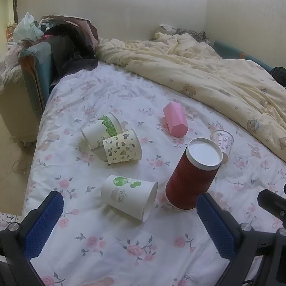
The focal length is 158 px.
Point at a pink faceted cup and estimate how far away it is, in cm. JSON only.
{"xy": [176, 122], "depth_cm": 41.6}
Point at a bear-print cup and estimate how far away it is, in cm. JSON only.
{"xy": [122, 147], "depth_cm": 31.8}
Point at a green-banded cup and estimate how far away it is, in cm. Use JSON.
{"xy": [100, 132], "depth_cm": 34.9}
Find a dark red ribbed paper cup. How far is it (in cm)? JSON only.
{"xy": [192, 176], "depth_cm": 22.4}
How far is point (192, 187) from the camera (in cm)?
23.8
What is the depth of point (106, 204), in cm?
27.7
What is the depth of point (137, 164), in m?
0.35
